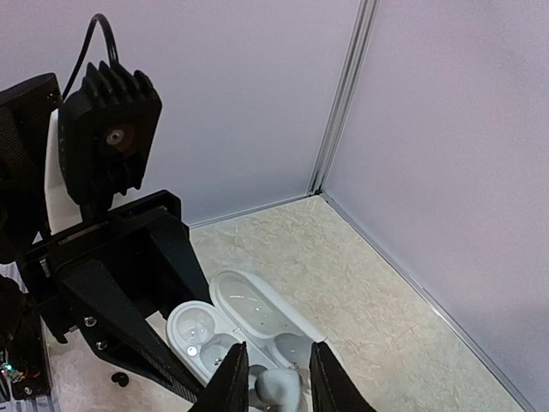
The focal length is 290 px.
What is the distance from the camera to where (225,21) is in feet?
1.41

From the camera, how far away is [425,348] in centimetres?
47.0

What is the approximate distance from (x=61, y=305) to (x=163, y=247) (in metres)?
0.07

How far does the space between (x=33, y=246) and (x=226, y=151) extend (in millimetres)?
519

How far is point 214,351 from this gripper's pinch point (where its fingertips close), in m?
0.03

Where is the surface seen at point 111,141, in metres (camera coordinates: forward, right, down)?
(0.092, -0.059, -0.023)

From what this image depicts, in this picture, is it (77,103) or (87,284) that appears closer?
(77,103)

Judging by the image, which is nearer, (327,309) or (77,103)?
(77,103)

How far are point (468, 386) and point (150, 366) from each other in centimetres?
58.8

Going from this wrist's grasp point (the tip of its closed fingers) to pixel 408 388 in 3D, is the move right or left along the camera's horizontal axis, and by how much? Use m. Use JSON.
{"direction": "right", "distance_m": 0.229}

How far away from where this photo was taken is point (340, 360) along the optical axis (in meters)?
0.44

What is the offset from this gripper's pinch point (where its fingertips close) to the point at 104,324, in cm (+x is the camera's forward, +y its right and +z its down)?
(0.8, -7.3, -0.3)

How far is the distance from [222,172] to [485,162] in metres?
0.54

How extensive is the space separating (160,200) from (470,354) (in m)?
0.64

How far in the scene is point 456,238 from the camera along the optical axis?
51.8cm

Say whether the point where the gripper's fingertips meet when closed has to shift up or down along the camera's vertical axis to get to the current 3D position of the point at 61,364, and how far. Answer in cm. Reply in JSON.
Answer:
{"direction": "down", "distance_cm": 19.6}

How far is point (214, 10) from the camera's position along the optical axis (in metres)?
0.41

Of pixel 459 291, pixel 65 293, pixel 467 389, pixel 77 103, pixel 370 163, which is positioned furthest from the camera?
pixel 370 163

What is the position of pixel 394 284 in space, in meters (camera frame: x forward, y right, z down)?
(0.590, 0.259, 0.174)

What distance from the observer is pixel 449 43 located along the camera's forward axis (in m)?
0.43

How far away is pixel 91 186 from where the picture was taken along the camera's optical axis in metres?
0.10

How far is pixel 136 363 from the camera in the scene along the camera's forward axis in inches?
4.56

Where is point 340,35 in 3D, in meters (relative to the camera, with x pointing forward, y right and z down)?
(0.573, 0.147, -0.381)

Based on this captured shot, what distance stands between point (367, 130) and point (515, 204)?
0.38 meters

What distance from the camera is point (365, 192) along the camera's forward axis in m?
0.71

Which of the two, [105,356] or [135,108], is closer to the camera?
[135,108]

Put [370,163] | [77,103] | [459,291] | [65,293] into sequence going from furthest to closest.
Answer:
[370,163]
[459,291]
[65,293]
[77,103]
